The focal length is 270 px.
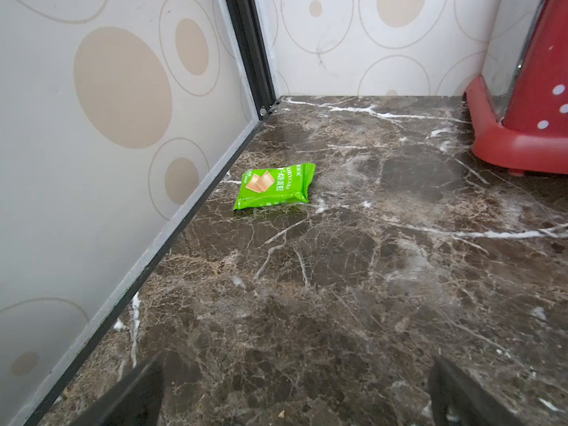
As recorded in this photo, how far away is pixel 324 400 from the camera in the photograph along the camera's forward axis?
0.503 ft

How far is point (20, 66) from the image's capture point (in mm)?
212

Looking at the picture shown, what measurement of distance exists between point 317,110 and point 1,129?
12.58 inches

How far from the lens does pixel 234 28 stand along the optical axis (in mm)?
409

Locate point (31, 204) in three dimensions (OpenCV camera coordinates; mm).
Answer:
(-204, -6, 227)

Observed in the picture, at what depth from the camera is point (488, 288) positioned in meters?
0.174

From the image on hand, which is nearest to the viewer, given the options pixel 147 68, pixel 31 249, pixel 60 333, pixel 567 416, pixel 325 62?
pixel 567 416

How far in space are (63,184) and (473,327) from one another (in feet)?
1.103

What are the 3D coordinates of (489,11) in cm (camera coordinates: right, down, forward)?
(24.0, -21.9, 30.6)

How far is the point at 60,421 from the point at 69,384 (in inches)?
0.84

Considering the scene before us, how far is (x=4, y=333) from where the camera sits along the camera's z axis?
22.0cm

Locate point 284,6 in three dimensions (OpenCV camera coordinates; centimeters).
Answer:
(0.2, -27.5, 39.0)

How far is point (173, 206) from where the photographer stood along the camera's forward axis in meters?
0.358

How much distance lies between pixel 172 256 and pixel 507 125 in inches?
12.25

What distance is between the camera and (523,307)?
0.530ft

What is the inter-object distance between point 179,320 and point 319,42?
1.291 feet

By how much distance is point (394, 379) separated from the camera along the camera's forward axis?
15.2 centimetres

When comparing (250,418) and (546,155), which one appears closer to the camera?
(250,418)

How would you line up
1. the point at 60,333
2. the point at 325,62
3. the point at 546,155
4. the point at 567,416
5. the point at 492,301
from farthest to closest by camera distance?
the point at 325,62
the point at 60,333
the point at 546,155
the point at 492,301
the point at 567,416

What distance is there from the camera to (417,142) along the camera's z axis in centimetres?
29.2

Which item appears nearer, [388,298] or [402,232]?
[388,298]

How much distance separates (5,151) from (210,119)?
229 millimetres

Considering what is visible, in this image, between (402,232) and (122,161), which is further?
(122,161)
